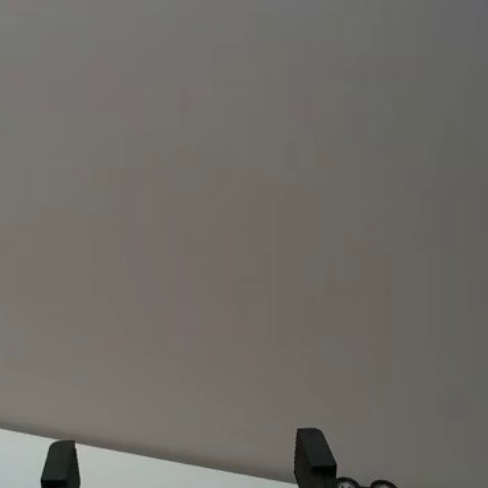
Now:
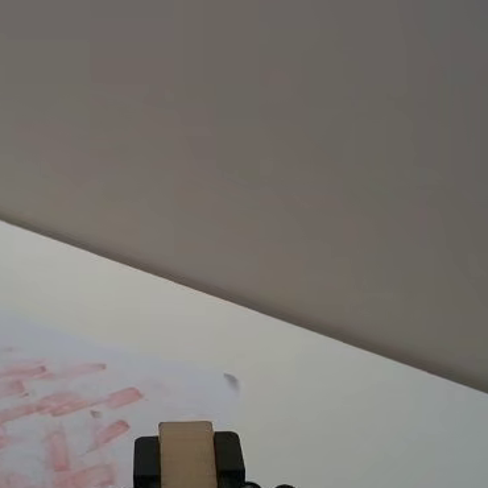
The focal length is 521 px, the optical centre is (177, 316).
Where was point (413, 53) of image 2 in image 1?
[217, 252]
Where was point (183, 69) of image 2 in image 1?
[54, 273]
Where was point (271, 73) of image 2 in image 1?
[121, 271]
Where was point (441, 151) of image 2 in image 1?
[253, 313]
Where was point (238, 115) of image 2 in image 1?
[101, 303]
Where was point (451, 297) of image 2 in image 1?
[290, 418]
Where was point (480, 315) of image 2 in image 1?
[314, 429]
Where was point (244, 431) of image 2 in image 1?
out of view
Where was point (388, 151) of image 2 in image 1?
[217, 317]
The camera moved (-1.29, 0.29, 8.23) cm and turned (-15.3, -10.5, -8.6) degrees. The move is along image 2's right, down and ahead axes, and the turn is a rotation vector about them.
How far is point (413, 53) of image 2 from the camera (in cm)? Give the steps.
Same point in image 1: (217, 252)
Lens distortion: small
Corrected for the turn = (217, 252) rotated by (15.3, 10.5, 8.6) degrees = (344, 113)
Shift in x = 344 - 413 = -69 px
Pixels from centre = 344 - 177 = 167 px
Depth = (focal length * move right - pixels from centre * move ahead) / shift = (521 * (-1.29) - 167 * 8.23) / (-69) = (-672.09 - 1374.41) / (-69) = -2046.5 / (-69) = 29.7 cm
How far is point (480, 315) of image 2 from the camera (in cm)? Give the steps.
Same point in image 1: (314, 429)
Lens distortion: small
Corrected for the turn = (314, 429) rotated by (15.3, 10.5, 8.6) degrees = (408, 318)
Shift in x = 408 - 480 = -72 px
Pixels from centre = 408 - 177 = 231 px
Depth = (focal length * move right - pixels from centre * move ahead) / shift = (521 * (-1.29) - 231 * 8.23) / (-72) = (-672.09 - 1901.13) / (-72) = -2573.22 / (-72) = 35.7 cm
